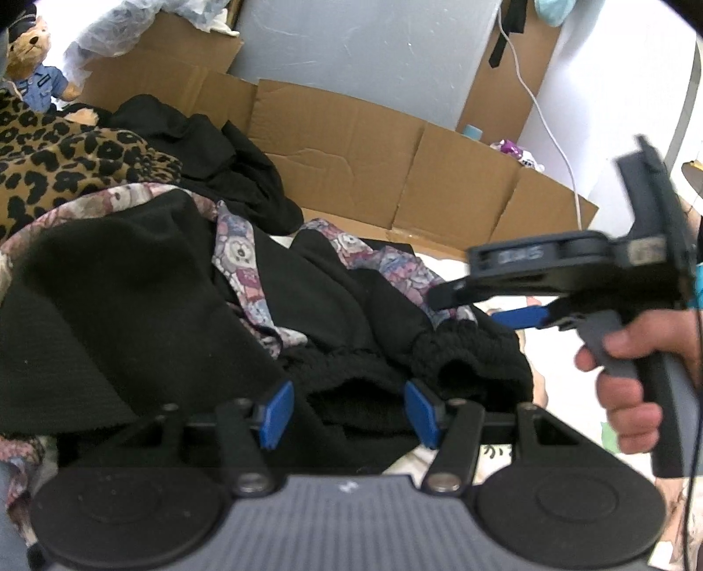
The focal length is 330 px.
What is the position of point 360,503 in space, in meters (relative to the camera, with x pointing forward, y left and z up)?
(0.054, -0.002, -0.037)

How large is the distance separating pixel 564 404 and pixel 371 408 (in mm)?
291

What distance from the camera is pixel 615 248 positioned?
0.121 meters

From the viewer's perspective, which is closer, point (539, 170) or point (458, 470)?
point (458, 470)

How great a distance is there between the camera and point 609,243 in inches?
4.82

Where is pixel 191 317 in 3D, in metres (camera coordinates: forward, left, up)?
(0.180, 0.095, -0.005)

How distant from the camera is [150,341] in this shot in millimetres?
148

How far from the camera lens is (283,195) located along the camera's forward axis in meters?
0.505

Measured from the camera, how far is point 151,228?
0.563 ft

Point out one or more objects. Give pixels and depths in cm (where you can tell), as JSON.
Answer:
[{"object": "teddy bear", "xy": [35, 57]}, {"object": "leopard-print garment", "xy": [66, 163]}, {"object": "black garment", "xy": [132, 308], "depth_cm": 14.9}]

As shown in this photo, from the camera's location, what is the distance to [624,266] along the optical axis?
0.386 ft

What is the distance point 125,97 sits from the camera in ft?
1.213

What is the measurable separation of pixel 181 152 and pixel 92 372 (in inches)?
14.74

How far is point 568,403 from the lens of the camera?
342 mm

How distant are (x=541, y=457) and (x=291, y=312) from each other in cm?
20.8

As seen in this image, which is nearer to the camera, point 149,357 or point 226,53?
point 149,357

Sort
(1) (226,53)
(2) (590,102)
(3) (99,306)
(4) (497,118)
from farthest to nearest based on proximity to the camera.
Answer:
1. (4) (497,118)
2. (2) (590,102)
3. (1) (226,53)
4. (3) (99,306)

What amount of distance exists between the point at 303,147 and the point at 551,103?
720mm
